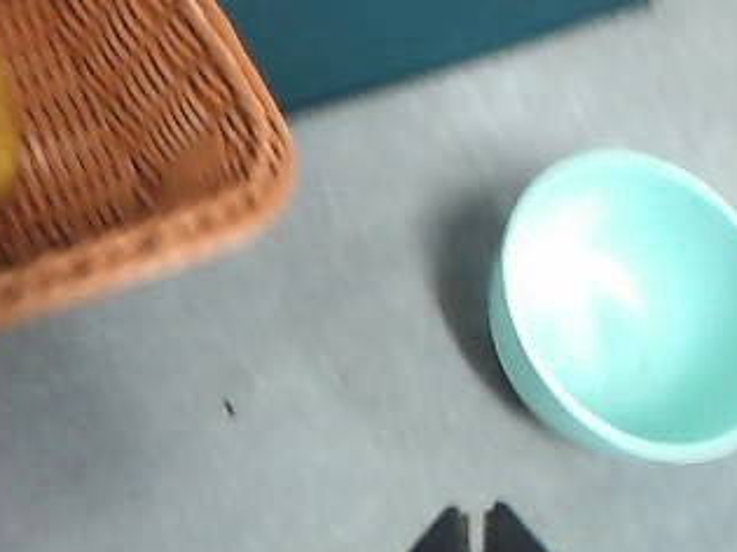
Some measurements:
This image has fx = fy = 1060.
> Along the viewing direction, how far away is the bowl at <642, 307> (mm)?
About 449 millimeters
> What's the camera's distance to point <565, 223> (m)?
About 0.439 meters
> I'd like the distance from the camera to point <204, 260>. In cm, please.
About 39.2 centimeters
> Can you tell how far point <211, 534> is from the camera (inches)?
About 14.0 inches
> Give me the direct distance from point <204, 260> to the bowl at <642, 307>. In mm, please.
About 186 millimeters
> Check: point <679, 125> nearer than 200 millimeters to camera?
No
